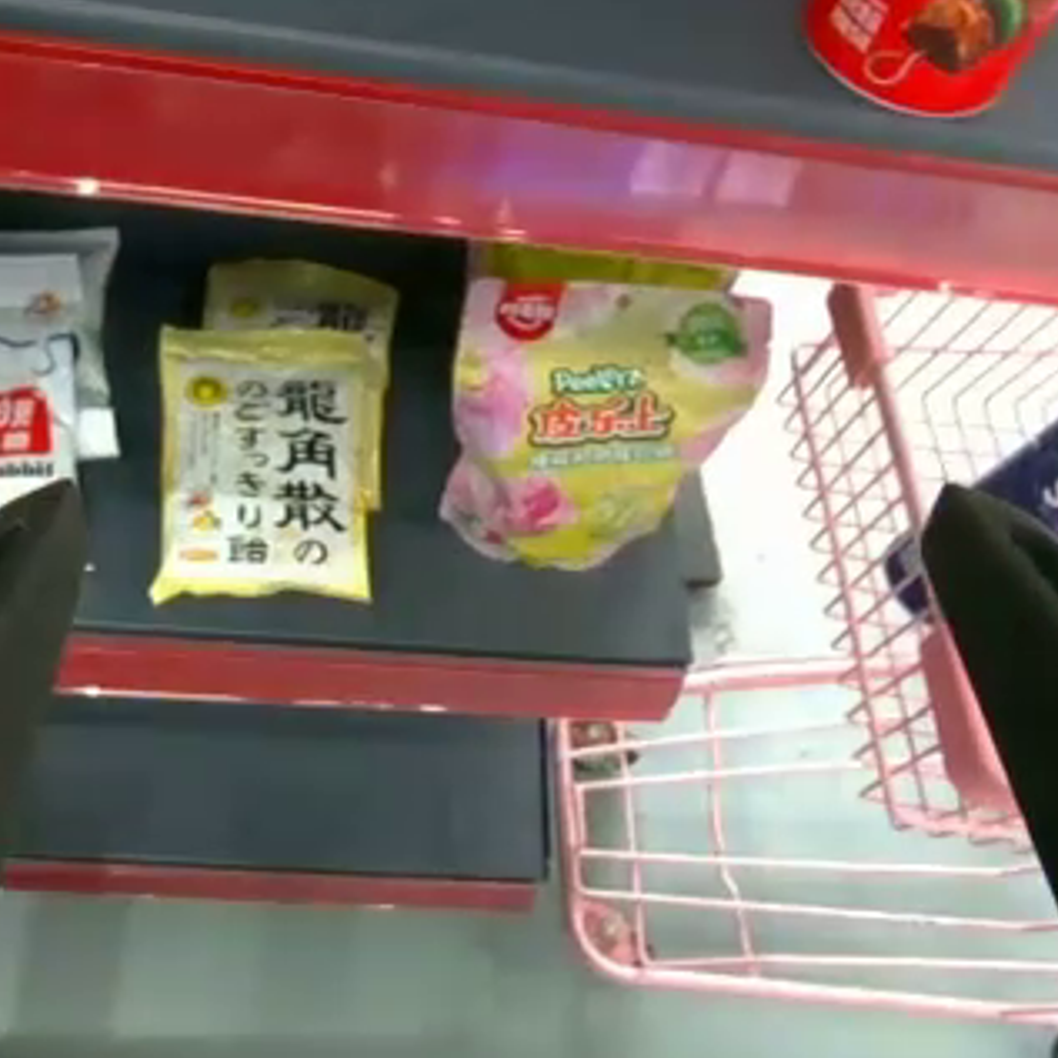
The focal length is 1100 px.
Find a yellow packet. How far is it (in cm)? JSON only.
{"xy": [268, 388], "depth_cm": 70.2}
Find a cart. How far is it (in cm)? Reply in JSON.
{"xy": [749, 892], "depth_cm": 113.5}
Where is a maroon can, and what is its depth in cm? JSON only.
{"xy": [929, 25], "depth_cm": 29.6}
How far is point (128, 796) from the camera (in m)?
0.981
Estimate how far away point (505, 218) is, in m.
0.323
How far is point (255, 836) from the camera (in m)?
0.982
